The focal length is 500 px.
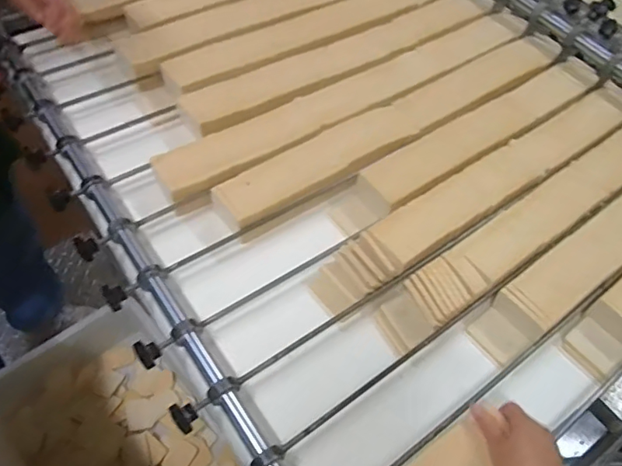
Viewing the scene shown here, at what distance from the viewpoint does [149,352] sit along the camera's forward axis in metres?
0.596

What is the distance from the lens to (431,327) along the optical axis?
2.057 feet

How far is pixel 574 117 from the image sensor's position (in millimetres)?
856

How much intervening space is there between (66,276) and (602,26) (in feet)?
5.431

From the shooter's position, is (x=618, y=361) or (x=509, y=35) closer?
(x=618, y=361)

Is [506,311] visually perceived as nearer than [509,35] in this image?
Yes

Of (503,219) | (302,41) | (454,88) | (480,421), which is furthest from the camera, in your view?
(302,41)

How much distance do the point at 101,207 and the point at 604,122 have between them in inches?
32.50

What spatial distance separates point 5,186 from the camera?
105.5 centimetres

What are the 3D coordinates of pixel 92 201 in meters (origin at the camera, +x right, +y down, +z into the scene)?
(-0.324, -0.042, 0.782)

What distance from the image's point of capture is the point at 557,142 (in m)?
0.814

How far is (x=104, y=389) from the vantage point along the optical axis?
118.5 cm

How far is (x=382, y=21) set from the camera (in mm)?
1012

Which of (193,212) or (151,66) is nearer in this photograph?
(193,212)

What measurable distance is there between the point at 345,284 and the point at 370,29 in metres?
0.553

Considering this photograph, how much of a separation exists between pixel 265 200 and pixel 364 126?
21.8 centimetres

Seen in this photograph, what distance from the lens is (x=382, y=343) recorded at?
63.6 cm

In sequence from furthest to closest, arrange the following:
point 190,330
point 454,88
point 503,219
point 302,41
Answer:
point 302,41 → point 454,88 → point 503,219 → point 190,330

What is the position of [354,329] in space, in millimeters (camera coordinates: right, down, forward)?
(58, 130, 653)

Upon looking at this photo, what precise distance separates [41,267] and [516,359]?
129.3cm

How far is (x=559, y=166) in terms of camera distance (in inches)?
31.02

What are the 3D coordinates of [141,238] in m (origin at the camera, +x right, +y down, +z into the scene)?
(-0.241, 0.013, 0.744)

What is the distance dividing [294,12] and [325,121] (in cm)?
31.4
